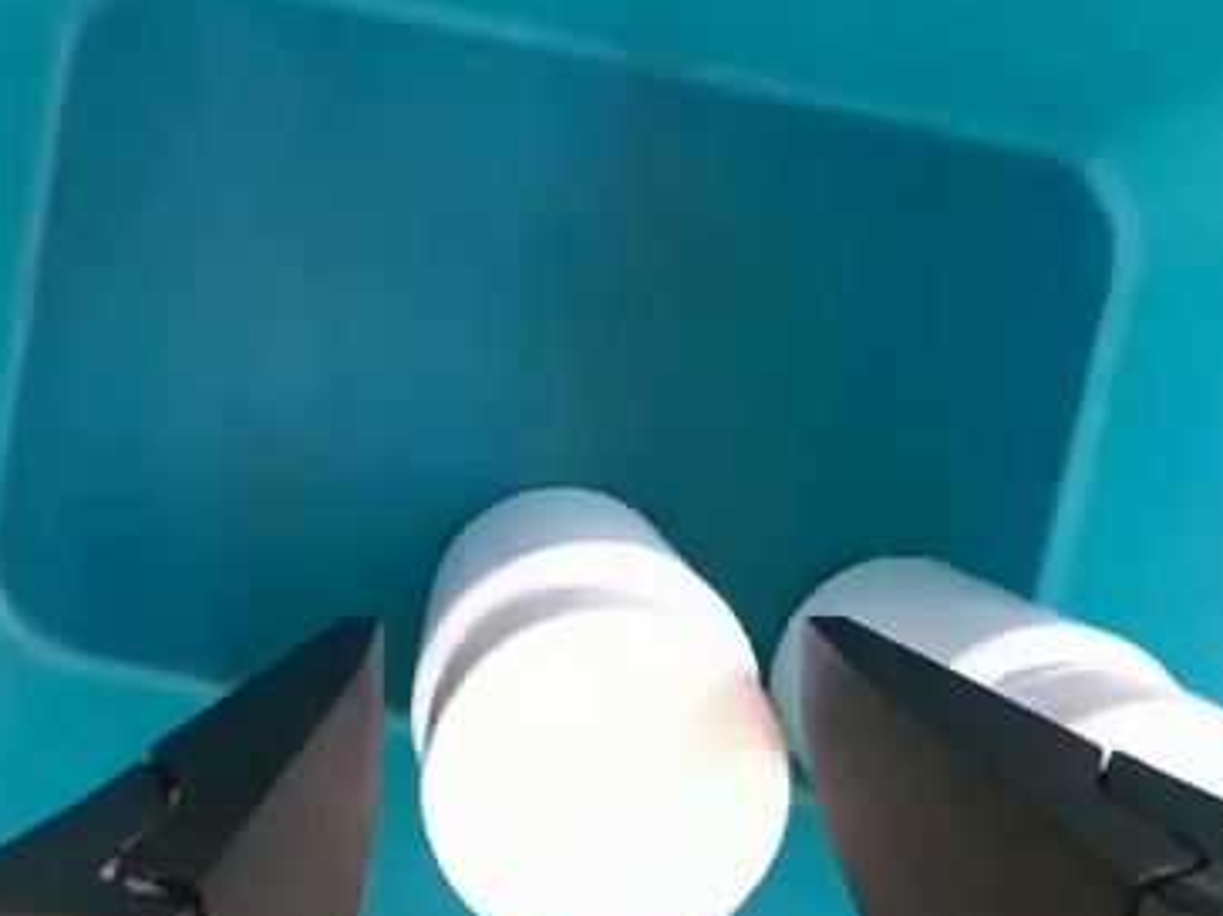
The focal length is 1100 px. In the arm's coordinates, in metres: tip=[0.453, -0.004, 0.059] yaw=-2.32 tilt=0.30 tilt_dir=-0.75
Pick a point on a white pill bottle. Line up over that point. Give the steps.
White pill bottle: pixel (587, 732)
Where the gripper would land: (616, 678)
Error right in the image: about -0.004 m
Error up in the image: about -0.003 m
Image right, in the arm's axes = (cos(yaw), sin(yaw)) = (cos(-2.32), sin(-2.32)) = (-0.681, -0.732)
Image up, in the arm's axes = (-sin(yaw), cos(yaw)) = (0.732, -0.681)
Move = error right * image right + error up * image up = -0.004 * (-0.681, -0.732) + (-0.003) * (0.732, -0.681) = (0.001, 0.005) m
Goal = tip + move = (0.453, -0.004) + (0.001, 0.005) = (0.454, 0.001) m
Length of the move = sqrt(0.001^2 + 0.005^2) = 0.005 m
Lined up before moving (within 0.02 m)? 0.005 < 0.02, so yes
